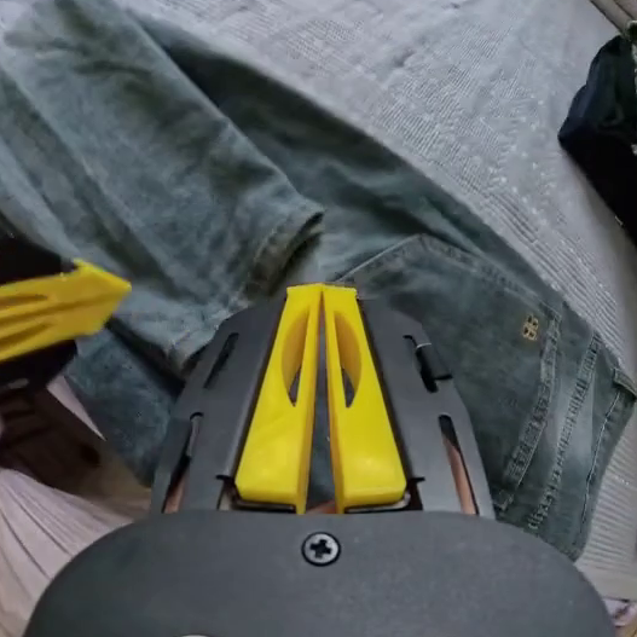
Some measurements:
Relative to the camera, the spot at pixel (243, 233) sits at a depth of 225 mm.
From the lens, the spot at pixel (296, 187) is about 251 mm away.
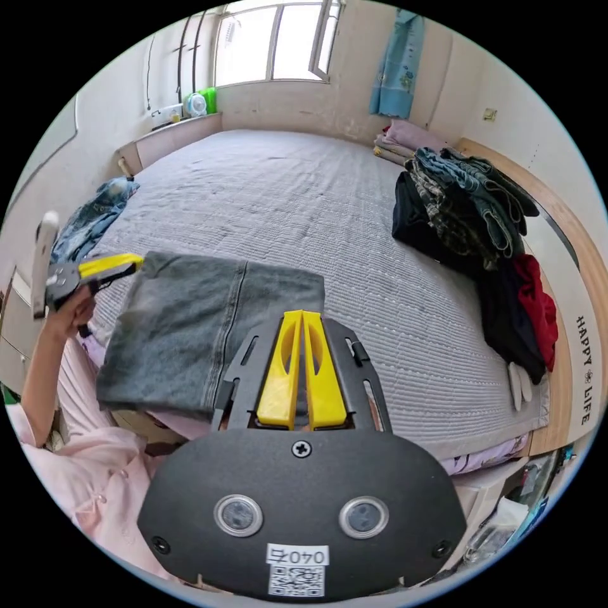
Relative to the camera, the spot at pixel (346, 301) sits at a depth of 335 mm.
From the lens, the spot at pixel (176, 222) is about 410 mm away.
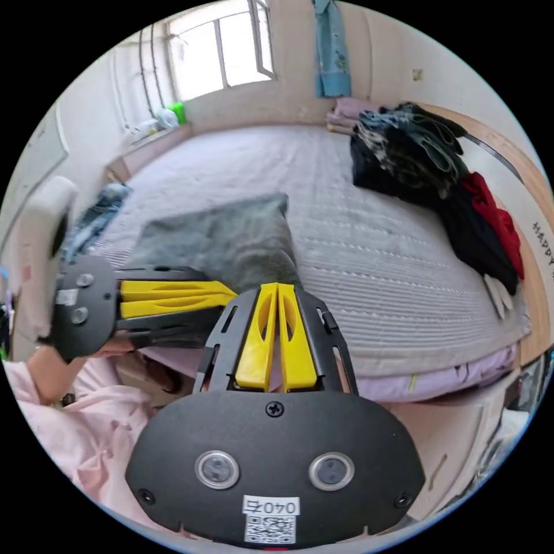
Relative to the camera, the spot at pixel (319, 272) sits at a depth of 279 mm.
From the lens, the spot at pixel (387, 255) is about 294 mm away.
